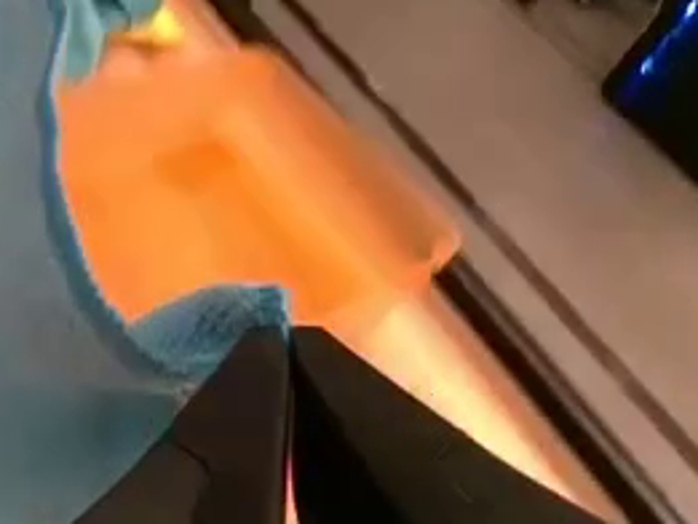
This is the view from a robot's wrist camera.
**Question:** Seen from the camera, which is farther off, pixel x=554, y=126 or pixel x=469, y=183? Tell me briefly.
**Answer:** That would be pixel x=554, y=126.

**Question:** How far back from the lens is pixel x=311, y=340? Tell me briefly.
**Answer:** 0.10 m.

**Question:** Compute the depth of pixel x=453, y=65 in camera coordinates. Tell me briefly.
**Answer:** Around 2.87 m.

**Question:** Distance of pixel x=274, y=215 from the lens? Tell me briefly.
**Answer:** I'd estimate 0.56 m.

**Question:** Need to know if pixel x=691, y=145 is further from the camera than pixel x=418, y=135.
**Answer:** yes

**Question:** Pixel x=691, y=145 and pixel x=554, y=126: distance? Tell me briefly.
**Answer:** That's roughly 0.47 m.

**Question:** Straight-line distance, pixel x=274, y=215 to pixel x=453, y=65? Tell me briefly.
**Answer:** My estimate is 2.42 m.

